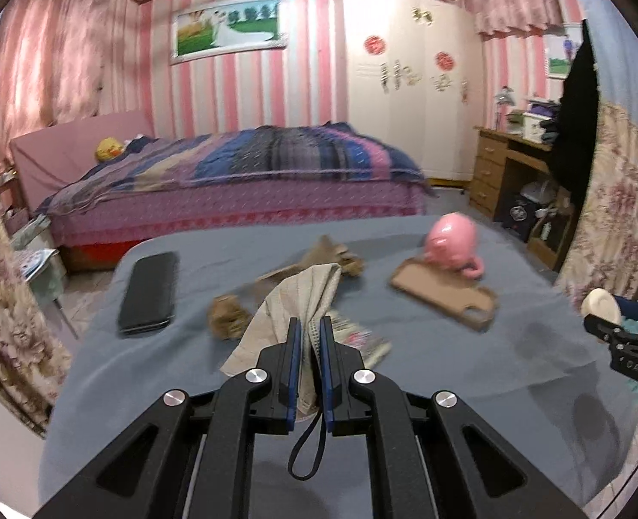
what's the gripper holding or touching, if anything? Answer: a crumpled beige cloth
Not the pixel distance, the real one: how far is the bed at pixel (241, 172) from the crumpled beige cloth at pixel (297, 301)? A rough figure will do. Answer: 40 inches
I want to know how far the crumpled beige cloth at pixel (297, 301) is from the camera. A rough figure will do. Answer: 5 inches
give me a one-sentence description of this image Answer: A two-jaw gripper works over a grey-covered table with a few items on it, in a bedroom with pink striped walls and a bed in the background.
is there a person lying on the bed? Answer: No, nobody is lying on the bed.
